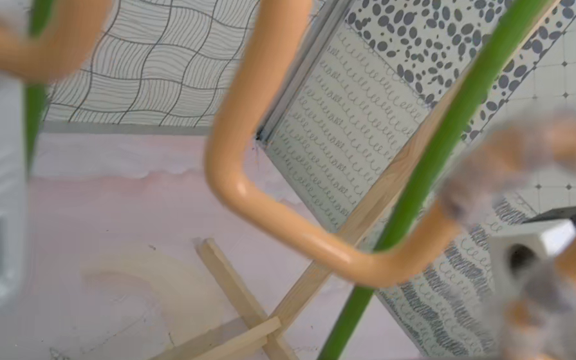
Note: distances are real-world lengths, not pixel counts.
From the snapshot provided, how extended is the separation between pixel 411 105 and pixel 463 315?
344mm

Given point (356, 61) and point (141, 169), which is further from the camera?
point (356, 61)

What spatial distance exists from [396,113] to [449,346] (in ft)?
1.279

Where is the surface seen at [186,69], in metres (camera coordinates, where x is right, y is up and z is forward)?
(-0.148, 0.157, 0.709)

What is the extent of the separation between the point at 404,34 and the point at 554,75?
0.828 ft

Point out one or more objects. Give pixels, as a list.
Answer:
- stem (419,195)

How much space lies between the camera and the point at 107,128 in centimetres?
67.2

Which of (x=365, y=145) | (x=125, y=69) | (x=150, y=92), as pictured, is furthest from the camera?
(x=365, y=145)

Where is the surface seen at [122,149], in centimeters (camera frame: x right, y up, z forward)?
(-21.9, 3.7, 64.4)

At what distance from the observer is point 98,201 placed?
0.556m

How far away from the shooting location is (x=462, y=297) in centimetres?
68.1

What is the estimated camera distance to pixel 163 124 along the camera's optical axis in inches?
29.73

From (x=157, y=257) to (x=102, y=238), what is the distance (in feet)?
0.197

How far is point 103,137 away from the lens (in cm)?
64.2

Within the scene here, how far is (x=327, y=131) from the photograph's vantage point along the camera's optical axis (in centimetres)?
84.1

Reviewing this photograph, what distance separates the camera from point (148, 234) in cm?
55.7

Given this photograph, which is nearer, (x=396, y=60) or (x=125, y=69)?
(x=125, y=69)

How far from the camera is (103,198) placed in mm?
562
